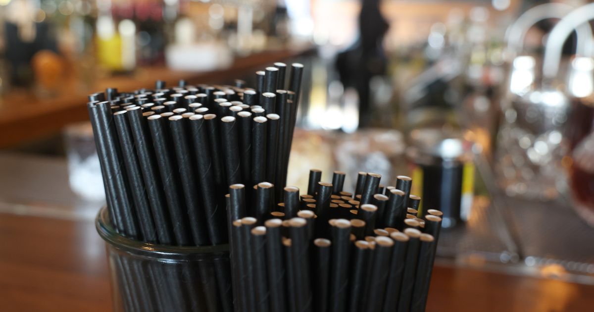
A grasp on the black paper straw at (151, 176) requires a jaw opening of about 0.6cm.
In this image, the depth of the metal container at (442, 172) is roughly 68.0cm.
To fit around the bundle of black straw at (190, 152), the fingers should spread 8.8cm.
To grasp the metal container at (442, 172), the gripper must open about 5.1cm.
